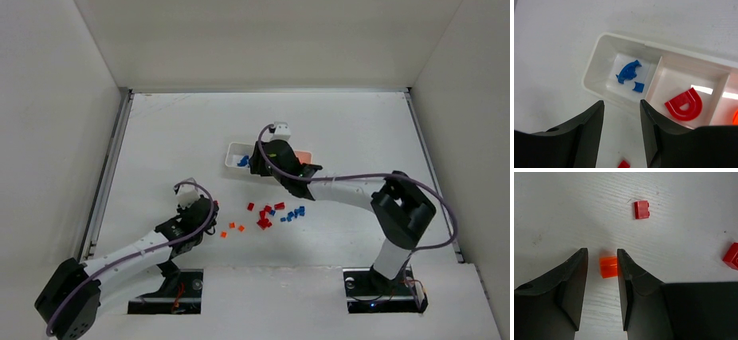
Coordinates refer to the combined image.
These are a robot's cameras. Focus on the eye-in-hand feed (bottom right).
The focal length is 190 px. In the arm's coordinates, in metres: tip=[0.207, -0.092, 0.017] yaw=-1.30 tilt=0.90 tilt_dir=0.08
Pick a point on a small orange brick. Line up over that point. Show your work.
Small orange brick: at (608, 266)
Where the gripper would land: (601, 250)
Gap right in the picture ≈ 0.005 m
Gap up in the picture ≈ -0.014 m
Picture right, in the arm's axes = (cos(yaw), sin(yaw)) = (cos(-1.30), sin(-1.30)) = (0.267, -0.964)
Picture up, in the arm's axes = (-sin(yaw), cos(yaw)) = (0.964, 0.267)
Move = gap right × picture right + gap up × picture up = 0.005 × (0.267, -0.964) + (-0.014) × (0.964, 0.267) = (-0.012, -0.009) m
New position = tip + move = (0.207, -0.092) + (-0.012, -0.009) = (0.195, -0.101) m
Distance to move = √((-0.012)² + (-0.009)²) = 0.015 m
Lined up to begin with (within 0.02 m)? 0.015 < 0.02, so yes
